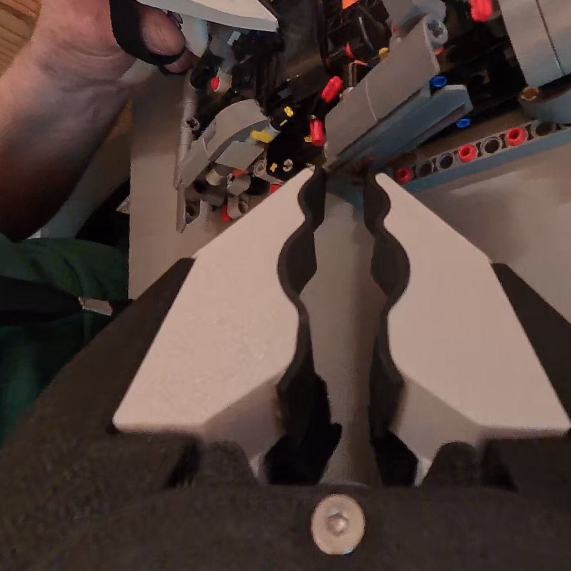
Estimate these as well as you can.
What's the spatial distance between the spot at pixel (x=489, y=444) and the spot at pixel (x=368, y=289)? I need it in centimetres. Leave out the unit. 10.7
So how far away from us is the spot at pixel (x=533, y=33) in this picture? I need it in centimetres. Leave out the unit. 8.9
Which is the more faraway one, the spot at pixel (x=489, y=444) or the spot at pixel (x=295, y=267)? spot at pixel (x=295, y=267)
